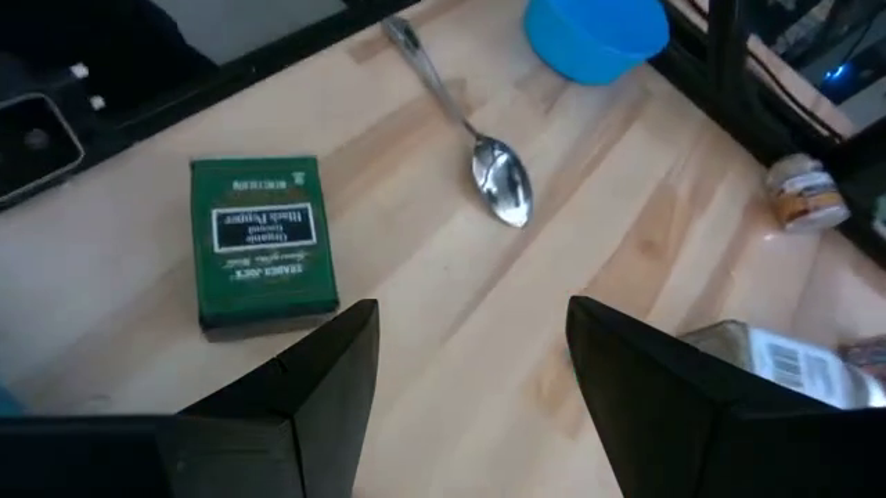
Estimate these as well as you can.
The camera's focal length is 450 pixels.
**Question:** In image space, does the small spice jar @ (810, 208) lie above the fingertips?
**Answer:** yes

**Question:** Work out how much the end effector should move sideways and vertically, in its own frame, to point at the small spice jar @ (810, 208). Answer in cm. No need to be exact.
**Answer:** right by 28, then down by 4

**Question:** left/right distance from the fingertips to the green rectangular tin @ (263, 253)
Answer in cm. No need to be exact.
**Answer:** left by 9

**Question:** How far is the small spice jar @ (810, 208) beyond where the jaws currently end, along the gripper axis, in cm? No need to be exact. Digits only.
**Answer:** 25

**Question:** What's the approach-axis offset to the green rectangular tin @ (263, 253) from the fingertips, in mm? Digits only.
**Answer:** 89

